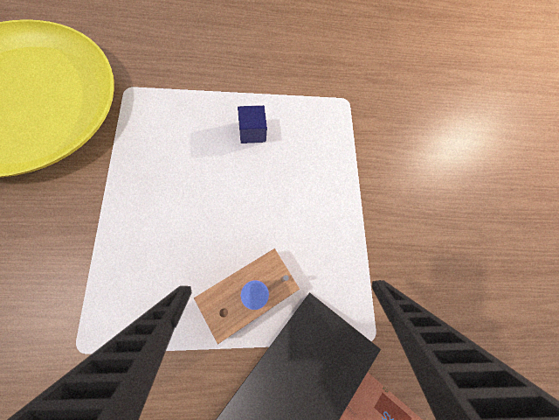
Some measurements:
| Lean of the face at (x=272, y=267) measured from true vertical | 90 deg |
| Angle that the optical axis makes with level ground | 72 deg |
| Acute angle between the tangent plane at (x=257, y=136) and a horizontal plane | 90 deg |
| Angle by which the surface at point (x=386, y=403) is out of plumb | 90 deg |
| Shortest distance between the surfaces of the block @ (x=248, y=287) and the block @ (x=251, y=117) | 12.6 cm |
